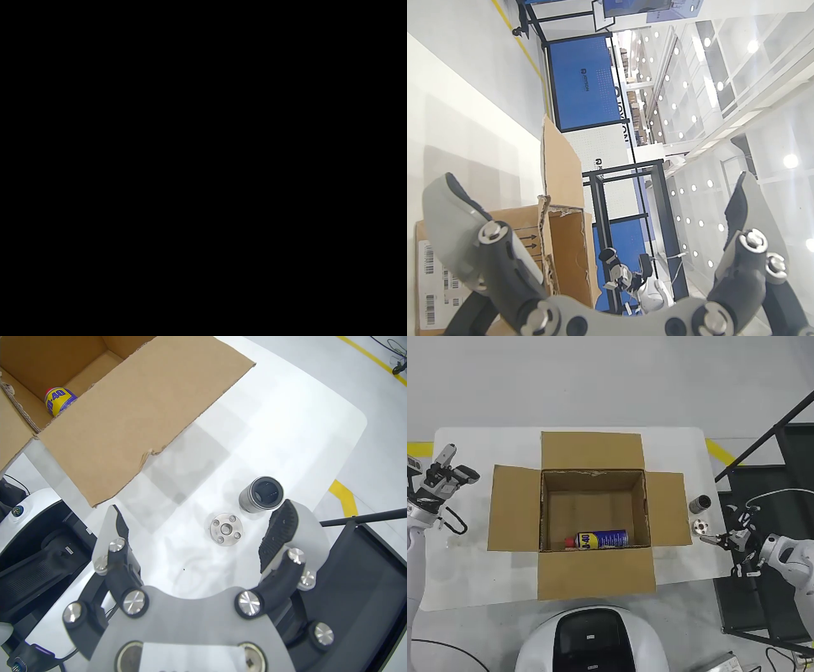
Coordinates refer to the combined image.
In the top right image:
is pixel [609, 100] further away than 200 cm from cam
Yes.

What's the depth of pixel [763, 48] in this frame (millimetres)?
4554 mm.

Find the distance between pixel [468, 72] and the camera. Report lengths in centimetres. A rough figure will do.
160 cm.

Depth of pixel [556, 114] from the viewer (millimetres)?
3626 mm.

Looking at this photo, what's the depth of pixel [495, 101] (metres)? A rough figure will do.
1.95 m.

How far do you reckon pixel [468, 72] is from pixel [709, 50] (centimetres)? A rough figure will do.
517 cm.

